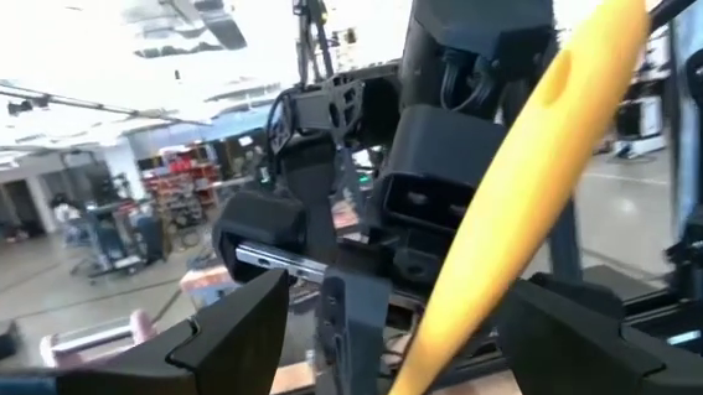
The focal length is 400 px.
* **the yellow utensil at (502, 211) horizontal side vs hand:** right
